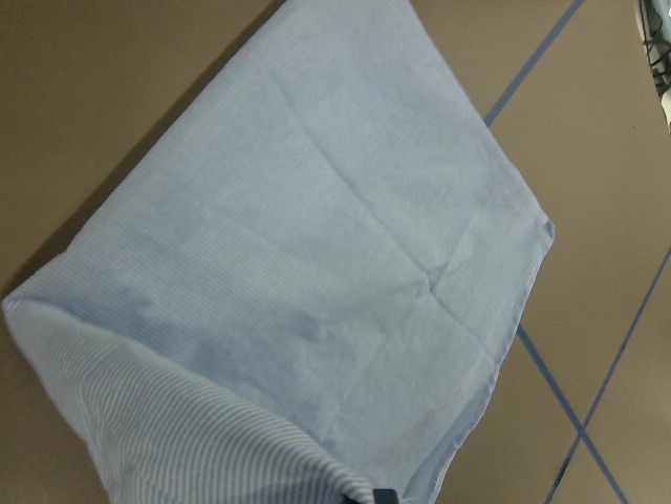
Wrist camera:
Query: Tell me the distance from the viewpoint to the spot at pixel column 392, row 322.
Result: 0.382m.
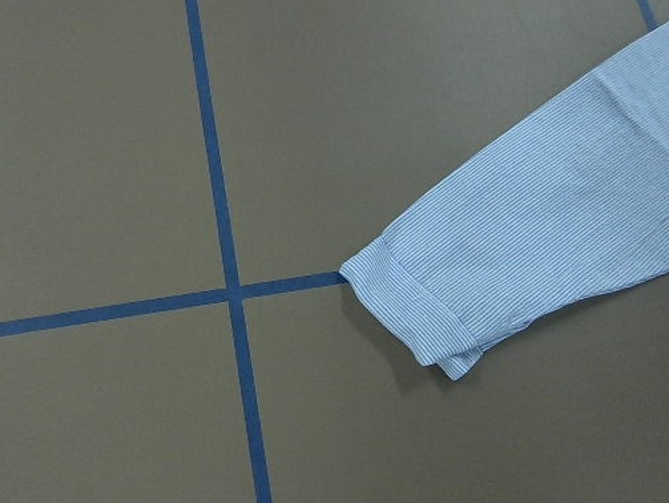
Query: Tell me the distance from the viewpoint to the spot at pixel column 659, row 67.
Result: 0.549m.
